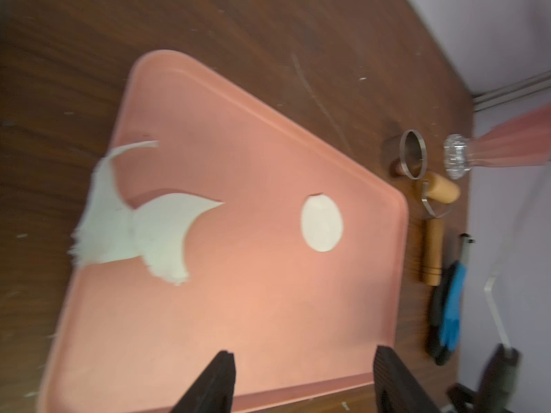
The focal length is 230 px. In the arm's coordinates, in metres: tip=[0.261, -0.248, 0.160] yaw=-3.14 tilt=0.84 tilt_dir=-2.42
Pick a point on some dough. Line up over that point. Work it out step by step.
Dough: at (134, 221)
Going straight down, the gripper lands at: (190, 288)
Error right in the image ≈ -0.042 m
Error up in the image ≈ 0.053 m
Image right, in the arm's axes = (cos(yaw), sin(yaw)) = (cos(-3.14), sin(-3.14)) = (-1.000, -0.002)
Image up, in the arm's axes = (-sin(yaw), cos(yaw)) = (0.002, -1.000)
Move = error right × image right + error up × image up = -0.042 × (-1.000, -0.002) + 0.053 × (0.002, -1.000) = (0.042, -0.053) m
New position = tip + move = (0.261, -0.248) + (0.042, -0.053) = (0.303, -0.301) m
Length of the move = √(0.042² + (-0.053)²) = 0.068 m
Lined up before the move (within 0.02 m)? 0.068 ≥ 0.02, so no
